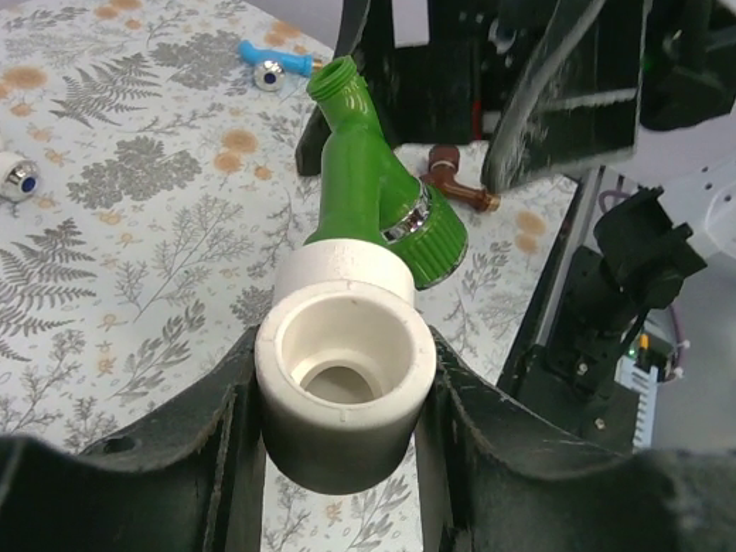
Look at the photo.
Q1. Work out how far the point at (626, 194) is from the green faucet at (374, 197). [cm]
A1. About 71.1 cm, straight-line.

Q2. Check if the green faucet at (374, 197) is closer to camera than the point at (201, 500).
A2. nope

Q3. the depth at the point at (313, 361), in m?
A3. It's about 0.118 m away.

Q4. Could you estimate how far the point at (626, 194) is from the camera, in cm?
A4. The camera is 77.6 cm from the point at (626, 194).

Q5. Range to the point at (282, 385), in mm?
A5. 99 mm or so.

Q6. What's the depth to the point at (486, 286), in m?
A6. Around 0.586 m.

